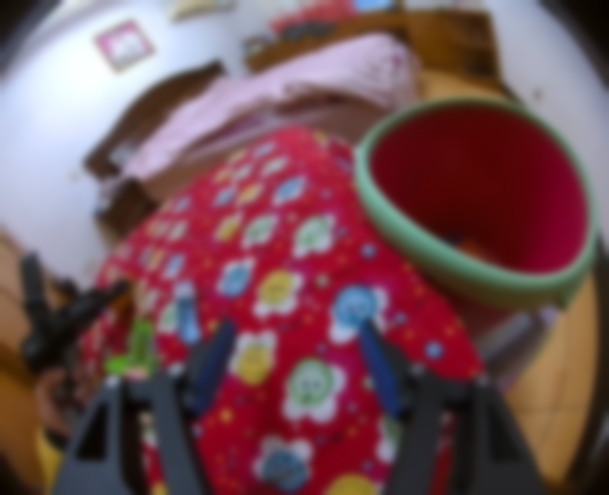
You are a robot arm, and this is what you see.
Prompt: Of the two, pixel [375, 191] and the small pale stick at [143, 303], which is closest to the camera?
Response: pixel [375, 191]

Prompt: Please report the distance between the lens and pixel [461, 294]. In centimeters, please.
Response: ~11.2 centimeters

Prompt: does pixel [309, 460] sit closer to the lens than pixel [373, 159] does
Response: yes

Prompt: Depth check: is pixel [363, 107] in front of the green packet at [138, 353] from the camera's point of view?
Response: no

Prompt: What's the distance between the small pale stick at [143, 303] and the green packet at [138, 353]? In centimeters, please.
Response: ~6.1 centimeters

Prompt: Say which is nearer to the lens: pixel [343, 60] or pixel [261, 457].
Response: pixel [261, 457]

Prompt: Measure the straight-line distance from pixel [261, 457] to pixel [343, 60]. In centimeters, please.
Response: ~94.9 centimeters

